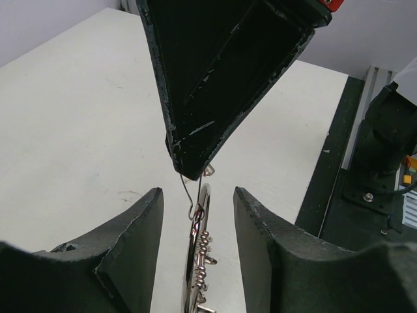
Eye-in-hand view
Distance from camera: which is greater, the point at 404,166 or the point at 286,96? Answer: point at 286,96
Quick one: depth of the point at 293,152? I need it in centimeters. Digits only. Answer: 48.6
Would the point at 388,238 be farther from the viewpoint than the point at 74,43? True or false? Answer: False.
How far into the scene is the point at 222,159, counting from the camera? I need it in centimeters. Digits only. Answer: 47.1
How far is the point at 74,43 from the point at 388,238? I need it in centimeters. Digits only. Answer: 75.9
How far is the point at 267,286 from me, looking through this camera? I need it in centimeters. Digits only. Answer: 7.2
